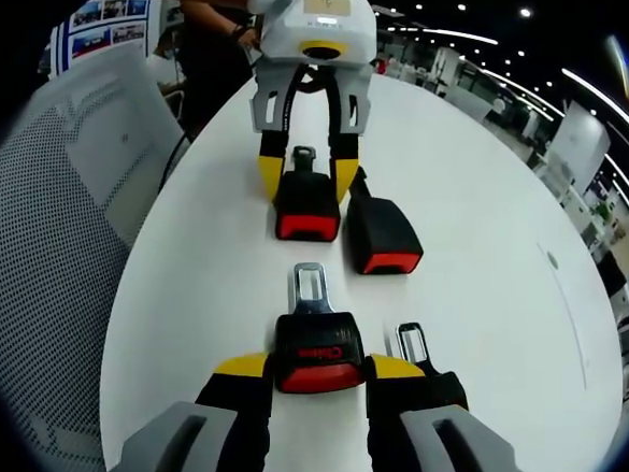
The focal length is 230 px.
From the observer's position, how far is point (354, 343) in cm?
11.5

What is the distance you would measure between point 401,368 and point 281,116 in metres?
0.190

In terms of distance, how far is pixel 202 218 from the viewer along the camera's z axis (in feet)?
0.648

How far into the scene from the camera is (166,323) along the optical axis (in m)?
0.130

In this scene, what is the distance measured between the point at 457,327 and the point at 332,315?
124 millimetres

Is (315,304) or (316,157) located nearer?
(315,304)

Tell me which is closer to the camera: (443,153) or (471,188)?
(471,188)

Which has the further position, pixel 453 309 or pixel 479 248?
pixel 479 248

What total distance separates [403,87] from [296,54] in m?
1.253

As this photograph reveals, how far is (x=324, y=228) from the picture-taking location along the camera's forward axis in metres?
0.186

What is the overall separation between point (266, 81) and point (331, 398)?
23.5 centimetres

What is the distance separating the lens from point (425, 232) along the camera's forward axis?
23.1cm

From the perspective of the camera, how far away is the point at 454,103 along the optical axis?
3.746ft

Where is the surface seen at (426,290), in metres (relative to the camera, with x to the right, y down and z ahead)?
(0.099, 0.048, 0.181)

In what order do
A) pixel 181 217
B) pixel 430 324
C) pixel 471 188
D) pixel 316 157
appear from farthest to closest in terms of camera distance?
pixel 471 188
pixel 316 157
pixel 181 217
pixel 430 324

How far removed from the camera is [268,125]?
171 mm

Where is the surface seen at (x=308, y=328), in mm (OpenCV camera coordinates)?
(-4, 51, 120)

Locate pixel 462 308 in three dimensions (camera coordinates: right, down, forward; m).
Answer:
(0.139, 0.066, 0.174)

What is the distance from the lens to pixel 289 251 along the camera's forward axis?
0.620 ft

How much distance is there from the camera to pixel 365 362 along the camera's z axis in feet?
0.359

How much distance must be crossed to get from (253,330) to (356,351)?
2.79 inches

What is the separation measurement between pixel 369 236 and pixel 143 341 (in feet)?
0.617

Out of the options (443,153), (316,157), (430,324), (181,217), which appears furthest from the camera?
(443,153)
